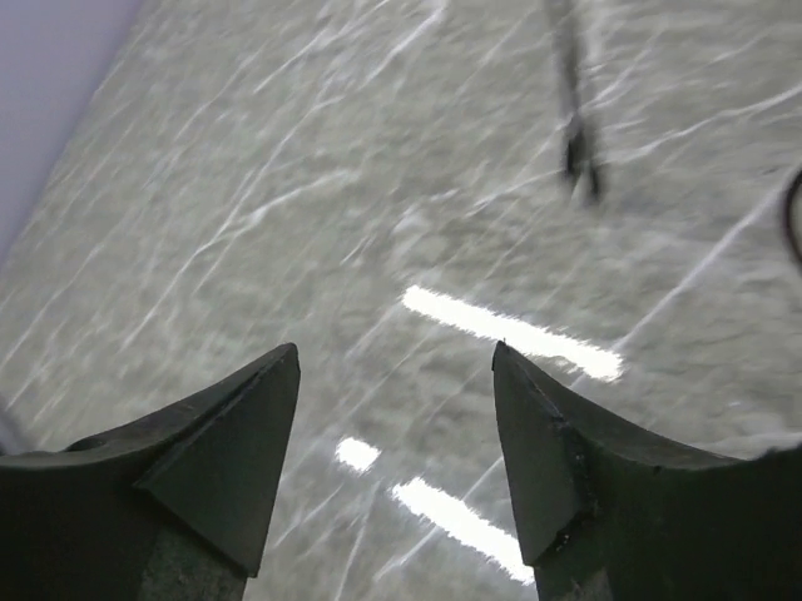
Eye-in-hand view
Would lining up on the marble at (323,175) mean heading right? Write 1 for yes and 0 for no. 0
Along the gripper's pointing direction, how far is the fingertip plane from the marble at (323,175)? 21.3 centimeters in the pointing direction.
